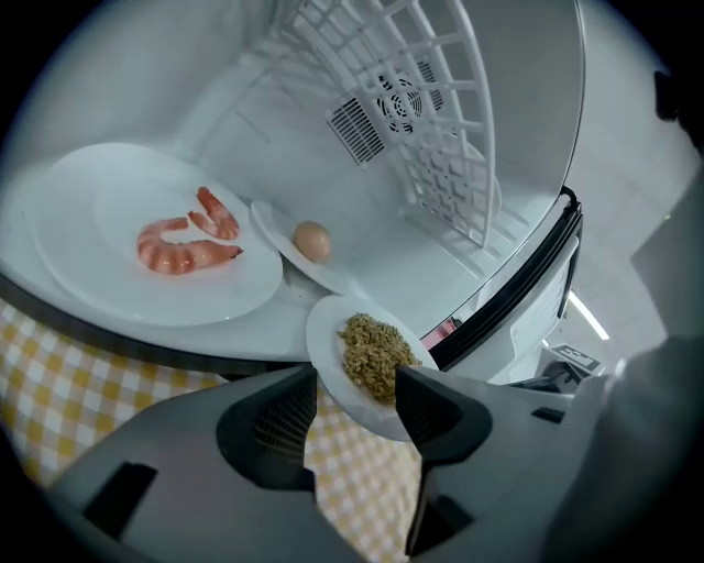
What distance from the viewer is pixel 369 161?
0.217 metres

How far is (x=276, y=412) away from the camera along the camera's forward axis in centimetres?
5.5

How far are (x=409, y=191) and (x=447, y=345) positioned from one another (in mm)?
269

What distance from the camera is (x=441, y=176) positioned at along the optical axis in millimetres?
172

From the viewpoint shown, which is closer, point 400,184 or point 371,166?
point 371,166

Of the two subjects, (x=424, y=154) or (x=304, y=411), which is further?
(x=424, y=154)

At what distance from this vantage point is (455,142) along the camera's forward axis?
0.112 metres

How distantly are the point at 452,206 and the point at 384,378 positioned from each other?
23.3cm

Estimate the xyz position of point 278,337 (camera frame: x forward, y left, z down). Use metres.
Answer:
(0.099, 0.048, 0.035)

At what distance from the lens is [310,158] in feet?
0.602

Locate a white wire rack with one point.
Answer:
(439, 133)

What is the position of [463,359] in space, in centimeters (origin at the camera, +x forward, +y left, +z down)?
(20.6, -16.2, 11.4)

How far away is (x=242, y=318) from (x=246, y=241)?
0.061m

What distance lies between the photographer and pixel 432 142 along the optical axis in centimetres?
13.6

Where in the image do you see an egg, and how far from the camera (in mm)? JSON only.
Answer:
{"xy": [312, 239], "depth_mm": 178}

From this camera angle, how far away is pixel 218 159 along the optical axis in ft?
0.432

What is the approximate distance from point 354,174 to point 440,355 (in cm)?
29.4

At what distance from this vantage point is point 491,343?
19.3 centimetres

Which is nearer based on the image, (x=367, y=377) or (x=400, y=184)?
(x=367, y=377)
